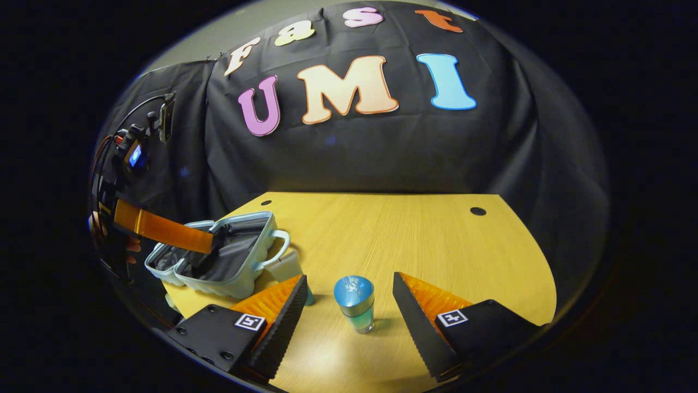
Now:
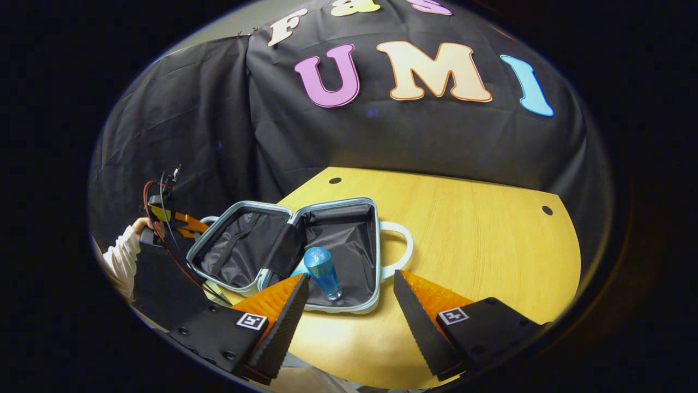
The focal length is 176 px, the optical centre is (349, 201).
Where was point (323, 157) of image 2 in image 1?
[262, 183]
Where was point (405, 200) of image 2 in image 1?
[312, 215]
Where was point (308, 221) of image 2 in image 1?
[227, 231]
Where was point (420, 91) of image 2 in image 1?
[327, 113]
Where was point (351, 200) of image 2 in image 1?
[258, 213]
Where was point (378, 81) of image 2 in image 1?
[296, 107]
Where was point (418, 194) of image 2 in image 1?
[326, 209]
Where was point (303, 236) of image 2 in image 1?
[220, 242]
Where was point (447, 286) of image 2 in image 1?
[319, 292]
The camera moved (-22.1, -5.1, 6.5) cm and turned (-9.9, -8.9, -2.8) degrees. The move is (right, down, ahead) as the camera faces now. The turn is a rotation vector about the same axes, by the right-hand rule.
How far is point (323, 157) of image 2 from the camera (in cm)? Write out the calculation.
Same point in image 1: (262, 183)
Lens distortion: too large to triangulate
Depth by eye: about 87.7 cm
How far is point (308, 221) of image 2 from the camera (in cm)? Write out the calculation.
Same point in image 1: (227, 231)
Lens distortion: too large to triangulate
Depth by eye: about 48.2 cm
